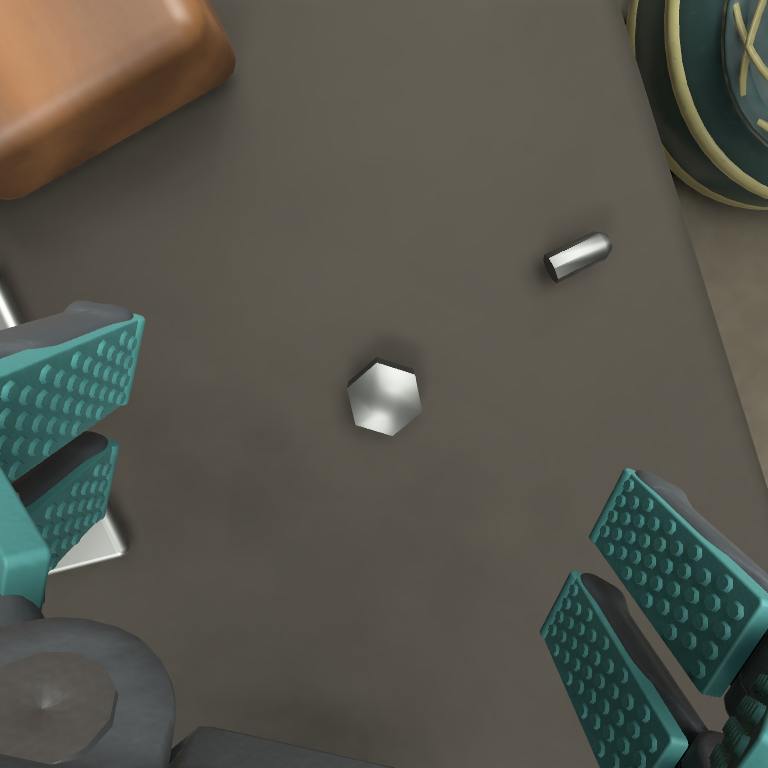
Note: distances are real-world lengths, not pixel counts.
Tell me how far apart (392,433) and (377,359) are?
0.03m

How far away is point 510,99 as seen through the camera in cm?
19.3

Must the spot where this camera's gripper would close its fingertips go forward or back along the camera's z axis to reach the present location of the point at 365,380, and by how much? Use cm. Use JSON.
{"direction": "forward", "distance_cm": 8.5}

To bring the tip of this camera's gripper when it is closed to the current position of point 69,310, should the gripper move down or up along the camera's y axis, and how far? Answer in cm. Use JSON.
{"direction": "up", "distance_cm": 3.9}

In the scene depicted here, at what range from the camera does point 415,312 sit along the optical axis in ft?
0.70

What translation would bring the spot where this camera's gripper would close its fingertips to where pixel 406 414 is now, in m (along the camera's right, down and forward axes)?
(0.014, -0.013, 0.089)

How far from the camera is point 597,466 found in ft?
0.78

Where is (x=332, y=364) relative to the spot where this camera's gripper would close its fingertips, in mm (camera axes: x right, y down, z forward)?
(-16, -33, 94)

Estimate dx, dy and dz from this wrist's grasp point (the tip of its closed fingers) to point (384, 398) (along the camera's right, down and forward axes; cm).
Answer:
(0.5, -2.0, 8.5)

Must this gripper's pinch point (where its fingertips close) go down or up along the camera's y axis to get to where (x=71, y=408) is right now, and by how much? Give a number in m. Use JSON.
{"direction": "up", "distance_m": 0.021}

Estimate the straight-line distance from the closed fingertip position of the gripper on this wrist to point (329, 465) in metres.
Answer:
0.11

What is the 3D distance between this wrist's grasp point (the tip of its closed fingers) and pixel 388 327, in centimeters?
10.2

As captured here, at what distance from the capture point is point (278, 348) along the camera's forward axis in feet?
0.71

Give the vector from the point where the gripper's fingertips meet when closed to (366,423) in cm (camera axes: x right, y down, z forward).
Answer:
(-0.2, -0.9, 9.1)

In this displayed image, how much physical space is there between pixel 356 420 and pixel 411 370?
3.0 cm

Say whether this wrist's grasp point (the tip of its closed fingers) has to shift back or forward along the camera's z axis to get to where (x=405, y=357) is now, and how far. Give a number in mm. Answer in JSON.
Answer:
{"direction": "forward", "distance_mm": 94}

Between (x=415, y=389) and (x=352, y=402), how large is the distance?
26 mm

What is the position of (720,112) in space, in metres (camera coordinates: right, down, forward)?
(0.456, -0.368, 0.723)

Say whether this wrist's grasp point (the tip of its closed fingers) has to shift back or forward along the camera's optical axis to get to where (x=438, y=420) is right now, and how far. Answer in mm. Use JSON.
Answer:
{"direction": "forward", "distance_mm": 102}

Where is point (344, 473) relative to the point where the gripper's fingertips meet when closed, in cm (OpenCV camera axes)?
(-1.3, 1.4, 10.9)
